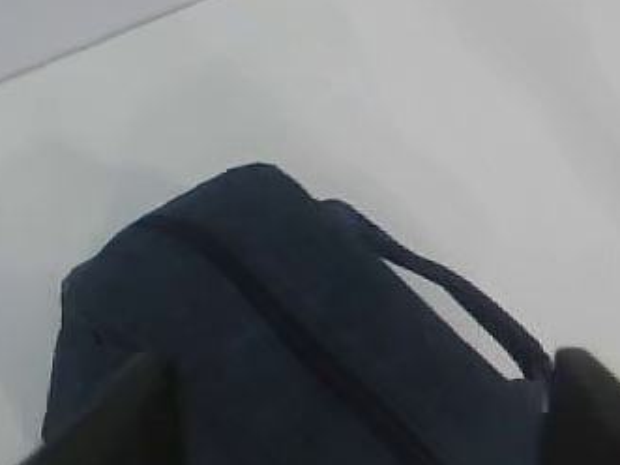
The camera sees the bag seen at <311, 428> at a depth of 14in.
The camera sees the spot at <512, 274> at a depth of 24in.
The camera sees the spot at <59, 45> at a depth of 24in.
